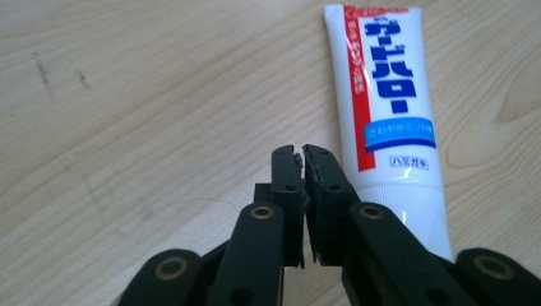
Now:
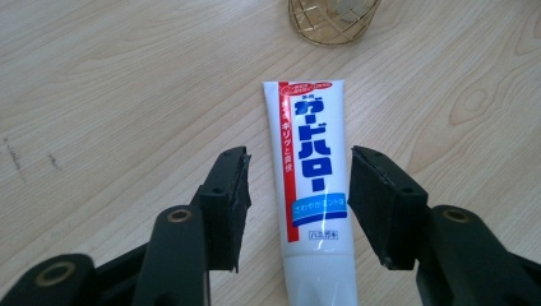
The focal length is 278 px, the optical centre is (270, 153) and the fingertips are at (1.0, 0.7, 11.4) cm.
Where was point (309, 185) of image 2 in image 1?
[387, 106]
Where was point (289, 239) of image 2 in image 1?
[360, 166]
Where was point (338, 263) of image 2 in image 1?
[430, 198]
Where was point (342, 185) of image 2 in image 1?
[429, 111]
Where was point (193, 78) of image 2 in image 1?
[241, 2]
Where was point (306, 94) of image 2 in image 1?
[378, 17]
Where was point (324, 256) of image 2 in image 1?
[413, 188]
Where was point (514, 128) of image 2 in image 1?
out of view
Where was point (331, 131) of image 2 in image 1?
[411, 54]
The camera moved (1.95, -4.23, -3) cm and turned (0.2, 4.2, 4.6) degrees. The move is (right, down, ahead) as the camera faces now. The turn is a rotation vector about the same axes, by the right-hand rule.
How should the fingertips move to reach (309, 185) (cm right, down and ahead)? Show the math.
Same point in image 1: (387, 106)
Lens distortion: small
Without the rotation = (387, 106) rotated by (-0.2, -4.2, -4.6) degrees = (360, 100)
Disparity in y = 100 - 185 = -85 px
Pixels from centre = 100 - 153 = -53 px
Depth = (focal length × move down - pixels from centre × move ahead) / disparity = (278 × (-4.23) - (-53) × (-3)) / (-85) = (-1175.94 - 159) / (-85) = -1334.94 / (-85) = 15.7 cm
Right of the camera = (x - centre x) × depth / focal length = (309 - 270) × 15.7 / 278 = 2.2 cm
Down from the camera = (y - centre y) × depth / focal length = (185 - 153) × 15.7 / 278 = 1.8 cm
Offset = (right, down, depth) - fingertips = (2.2, 1.8, 15.7) - (1.0, 0.7, 11.4) = (1.2, 1.1, 4.3) cm
If I closed now, would that point be between the fingertips? no
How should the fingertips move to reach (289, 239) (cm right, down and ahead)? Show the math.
Same point in image 1: (360, 166)
Lens distortion: small
Without the rotation = (360, 166) rotated by (-0.2, -4.2, -4.6) degrees = (339, 160)
Disparity in y = 160 - 239 = -79 px
Pixels from centre = 160 - 153 = 7 px
Depth = (focal length × move down - pixels from centre × move ahead) / disparity = (278 × (-4.23) - 7 × (-3)) / (-79) = (-1175.94 - (-21)) / (-79) = -1154.94 / (-79) = 14.6 cm
Right of the camera = (x - centre x) × depth / focal length = (289 - 270) × 14.6 / 278 = 1.0 cm
Down from the camera = (y - centre y) × depth / focal length = (239 - 153) × 14.6 / 278 = 4.5 cm
Offset = (right, down, depth) - fingertips = (1.0, 4.5, 14.6) - (1.0, 0.7, 11.4) = (0.0, 3.8, 3.2) cm
If I closed now, would that point be between the fingertips? no
